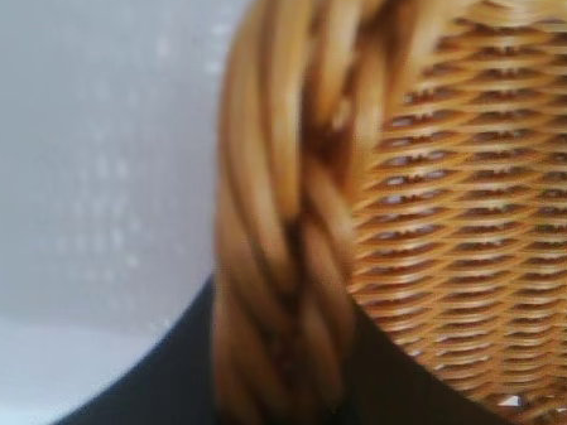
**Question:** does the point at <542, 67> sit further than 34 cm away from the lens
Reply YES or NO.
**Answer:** NO.

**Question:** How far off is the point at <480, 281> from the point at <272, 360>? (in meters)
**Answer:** Around 0.100 m.

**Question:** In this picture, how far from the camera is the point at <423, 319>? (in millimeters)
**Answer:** Around 171 mm.

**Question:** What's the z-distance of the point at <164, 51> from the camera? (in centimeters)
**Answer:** Around 16.3 cm.

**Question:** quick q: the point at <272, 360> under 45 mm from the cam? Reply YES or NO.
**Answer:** NO.

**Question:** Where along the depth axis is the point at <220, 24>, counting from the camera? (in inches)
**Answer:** Around 6.4 in.

